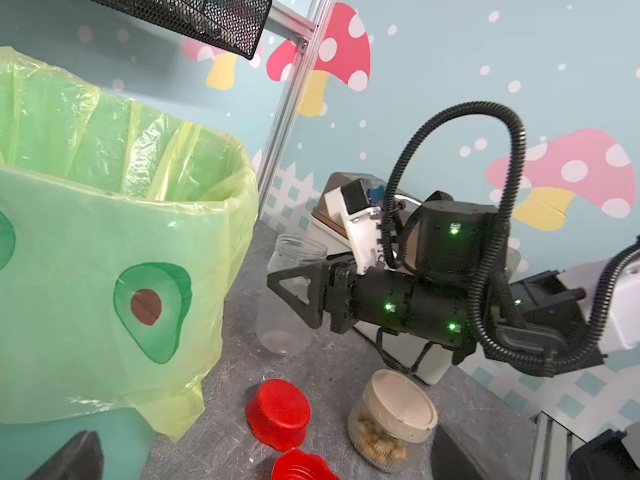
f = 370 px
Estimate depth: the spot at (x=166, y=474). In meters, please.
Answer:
0.306 meters
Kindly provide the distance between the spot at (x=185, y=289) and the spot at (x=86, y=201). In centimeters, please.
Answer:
6.1 centimeters
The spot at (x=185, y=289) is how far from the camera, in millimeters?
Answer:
173 millimeters
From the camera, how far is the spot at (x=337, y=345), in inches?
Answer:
23.7 inches
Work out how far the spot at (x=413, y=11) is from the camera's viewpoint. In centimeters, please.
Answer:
76.0 centimeters
